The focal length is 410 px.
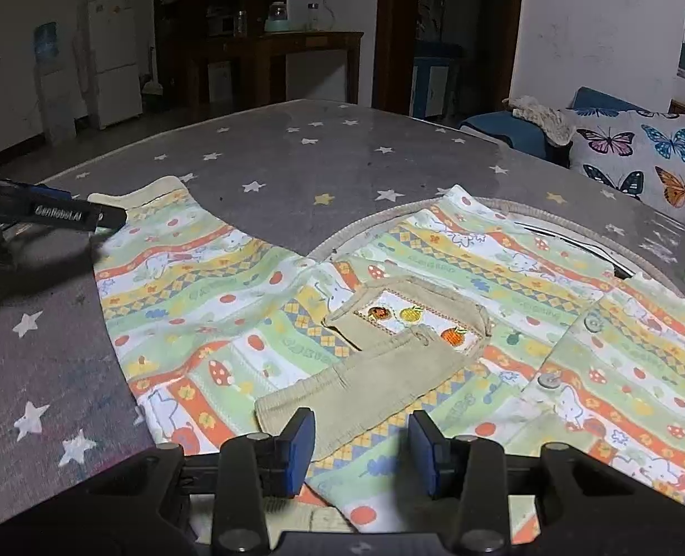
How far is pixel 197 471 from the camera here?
8.4 cm

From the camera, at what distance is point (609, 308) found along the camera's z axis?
250 mm

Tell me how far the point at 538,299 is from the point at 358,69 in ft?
8.203

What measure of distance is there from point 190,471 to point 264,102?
2.145 meters

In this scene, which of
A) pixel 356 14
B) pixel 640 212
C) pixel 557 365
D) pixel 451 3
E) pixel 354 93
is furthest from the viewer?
pixel 451 3

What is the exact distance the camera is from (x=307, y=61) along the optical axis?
258.9 cm

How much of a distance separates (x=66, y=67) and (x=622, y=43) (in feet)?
15.096

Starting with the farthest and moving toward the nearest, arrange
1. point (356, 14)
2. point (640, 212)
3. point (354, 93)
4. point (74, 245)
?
point (354, 93) > point (356, 14) > point (640, 212) > point (74, 245)

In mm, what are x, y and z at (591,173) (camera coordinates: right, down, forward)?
(841, -378, 1206)

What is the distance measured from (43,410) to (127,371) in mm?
58

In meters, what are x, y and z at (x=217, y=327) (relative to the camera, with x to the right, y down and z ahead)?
(-0.067, 0.026, 0.214)

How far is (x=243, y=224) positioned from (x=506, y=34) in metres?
1.987

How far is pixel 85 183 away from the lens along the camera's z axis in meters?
0.437

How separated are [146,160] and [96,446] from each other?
0.426 m

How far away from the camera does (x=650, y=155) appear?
112.2 centimetres

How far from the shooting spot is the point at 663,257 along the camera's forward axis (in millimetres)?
322

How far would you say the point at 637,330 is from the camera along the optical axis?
0.234 metres

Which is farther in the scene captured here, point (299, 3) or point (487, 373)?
point (299, 3)

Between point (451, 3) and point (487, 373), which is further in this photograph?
point (451, 3)

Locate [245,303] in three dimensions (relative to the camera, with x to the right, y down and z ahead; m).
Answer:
(-0.056, 0.014, 0.235)

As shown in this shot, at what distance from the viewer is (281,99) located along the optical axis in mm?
2918

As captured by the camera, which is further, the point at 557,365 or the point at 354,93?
the point at 354,93

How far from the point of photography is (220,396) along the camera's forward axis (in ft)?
0.582
